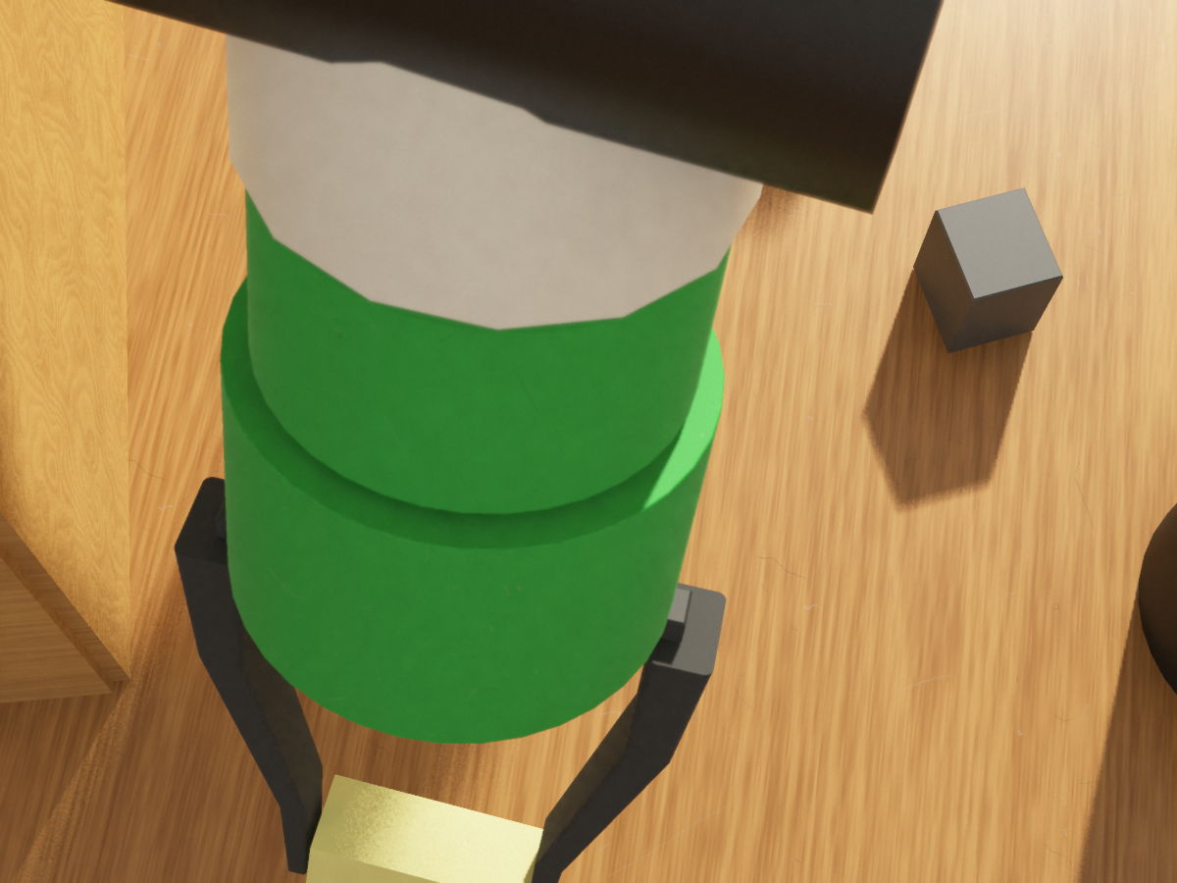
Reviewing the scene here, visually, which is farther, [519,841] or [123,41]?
[123,41]

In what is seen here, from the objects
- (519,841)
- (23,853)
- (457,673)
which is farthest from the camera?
(23,853)

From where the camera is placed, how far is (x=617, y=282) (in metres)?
0.247

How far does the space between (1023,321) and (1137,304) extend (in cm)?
4.2

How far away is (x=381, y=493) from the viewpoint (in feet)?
0.920

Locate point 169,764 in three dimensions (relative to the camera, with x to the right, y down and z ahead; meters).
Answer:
(-0.117, 0.090, 0.525)

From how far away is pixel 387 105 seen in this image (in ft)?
0.735

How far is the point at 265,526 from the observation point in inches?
11.74

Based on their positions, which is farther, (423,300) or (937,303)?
(937,303)

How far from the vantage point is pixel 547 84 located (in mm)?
210

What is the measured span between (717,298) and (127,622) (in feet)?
0.997

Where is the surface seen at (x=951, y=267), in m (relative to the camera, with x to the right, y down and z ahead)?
(0.107, -0.051, 0.554)

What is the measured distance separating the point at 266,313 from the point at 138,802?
0.284 m

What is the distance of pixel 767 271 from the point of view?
58.7 centimetres

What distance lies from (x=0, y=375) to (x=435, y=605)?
0.168 meters

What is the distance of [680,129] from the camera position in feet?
0.693

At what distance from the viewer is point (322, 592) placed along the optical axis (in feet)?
0.975
